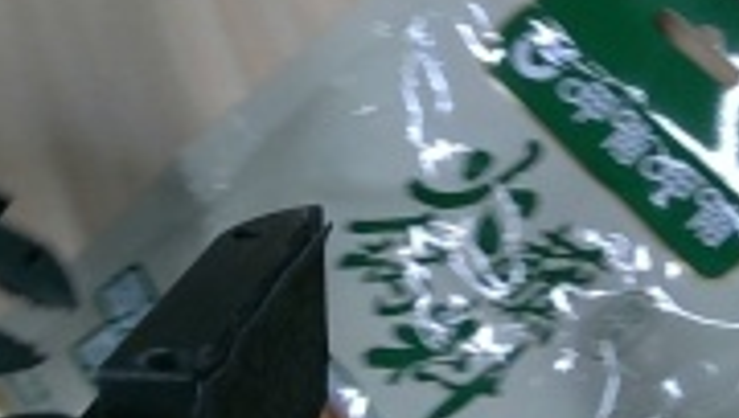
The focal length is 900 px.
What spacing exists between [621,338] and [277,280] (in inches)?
4.09

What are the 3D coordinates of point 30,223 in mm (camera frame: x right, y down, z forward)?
(-78, 3, 224)

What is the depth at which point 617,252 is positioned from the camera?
0.576 feet

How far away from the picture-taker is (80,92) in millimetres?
231

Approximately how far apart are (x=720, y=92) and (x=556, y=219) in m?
0.04

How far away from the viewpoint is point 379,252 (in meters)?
0.19

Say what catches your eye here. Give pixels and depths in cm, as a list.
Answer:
- pouch (539, 305): 17.5 cm

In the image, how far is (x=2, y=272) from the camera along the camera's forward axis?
17.1 centimetres

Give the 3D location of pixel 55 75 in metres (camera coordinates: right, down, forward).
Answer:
(-0.076, -0.033, 0.235)

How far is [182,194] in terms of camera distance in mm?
211

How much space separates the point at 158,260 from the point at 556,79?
9.6 cm

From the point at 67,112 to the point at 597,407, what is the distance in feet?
0.48

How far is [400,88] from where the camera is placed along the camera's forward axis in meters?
0.20

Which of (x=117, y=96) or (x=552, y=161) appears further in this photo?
(x=117, y=96)

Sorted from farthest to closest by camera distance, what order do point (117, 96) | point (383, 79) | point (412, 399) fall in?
point (117, 96)
point (383, 79)
point (412, 399)

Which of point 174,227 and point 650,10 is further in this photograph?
point 174,227

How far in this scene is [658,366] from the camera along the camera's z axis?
0.17 m

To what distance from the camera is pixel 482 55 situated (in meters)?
0.20
